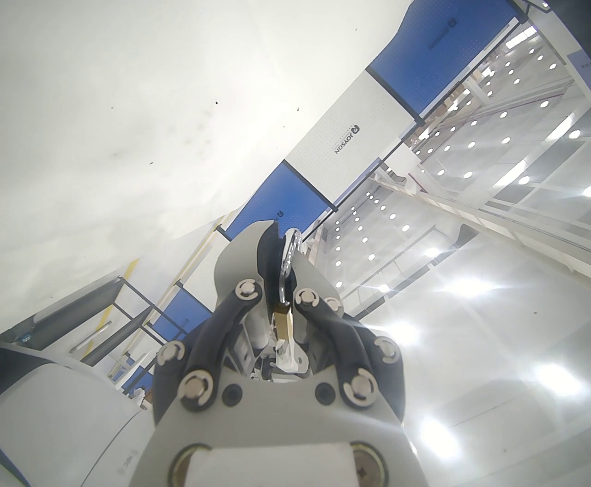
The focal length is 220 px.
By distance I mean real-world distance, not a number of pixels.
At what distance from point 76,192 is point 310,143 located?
3.12m

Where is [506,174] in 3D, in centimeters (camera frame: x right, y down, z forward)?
(434.4, -136.3, 407.5)

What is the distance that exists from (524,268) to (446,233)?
5.150 feet

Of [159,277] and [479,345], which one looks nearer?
[159,277]

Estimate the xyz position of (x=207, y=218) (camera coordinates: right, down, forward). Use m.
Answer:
(-0.173, -0.054, 0.481)

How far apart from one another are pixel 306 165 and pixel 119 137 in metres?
3.13

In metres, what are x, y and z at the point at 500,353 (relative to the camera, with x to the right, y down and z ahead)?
(4.435, 2.294, 4.238)

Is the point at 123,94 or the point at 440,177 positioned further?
the point at 440,177

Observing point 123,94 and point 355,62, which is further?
point 355,62

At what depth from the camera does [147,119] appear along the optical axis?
0.14 m

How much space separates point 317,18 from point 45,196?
269 millimetres

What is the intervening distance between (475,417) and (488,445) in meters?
0.54

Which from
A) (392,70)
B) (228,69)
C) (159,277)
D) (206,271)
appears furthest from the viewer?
(206,271)

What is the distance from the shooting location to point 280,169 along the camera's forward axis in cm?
320.6

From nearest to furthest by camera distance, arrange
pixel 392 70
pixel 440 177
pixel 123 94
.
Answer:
pixel 123 94 < pixel 392 70 < pixel 440 177

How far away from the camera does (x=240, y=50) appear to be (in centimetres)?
15.8

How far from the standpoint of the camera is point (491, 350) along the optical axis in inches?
169.87

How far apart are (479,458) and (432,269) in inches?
155.36

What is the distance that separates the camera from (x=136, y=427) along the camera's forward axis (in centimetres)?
37.7

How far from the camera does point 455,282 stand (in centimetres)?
467.3

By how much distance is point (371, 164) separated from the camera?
283.9cm

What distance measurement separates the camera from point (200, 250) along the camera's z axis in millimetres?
4026

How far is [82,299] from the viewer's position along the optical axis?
1696 millimetres
